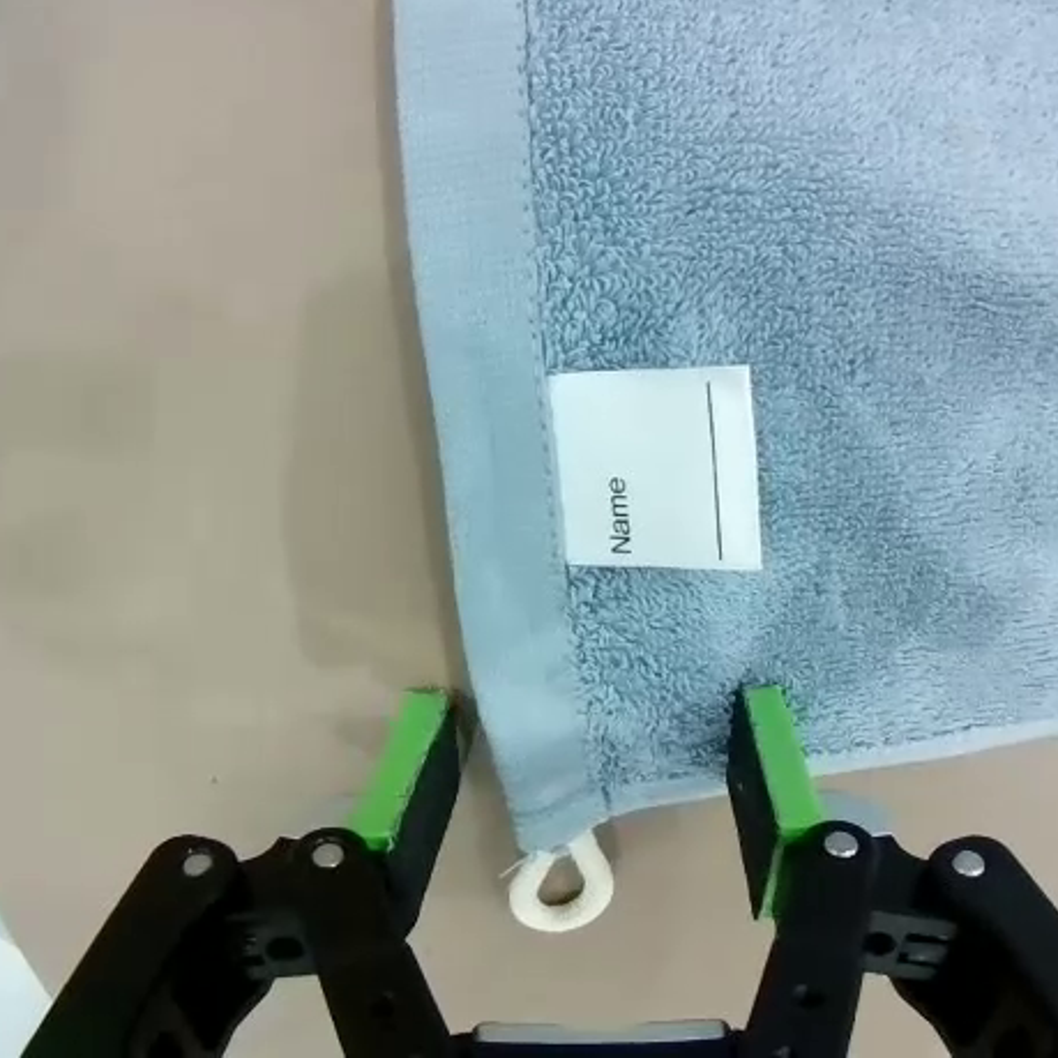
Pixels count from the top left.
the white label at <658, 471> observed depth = 5.1in
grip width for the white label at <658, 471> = 1.2in
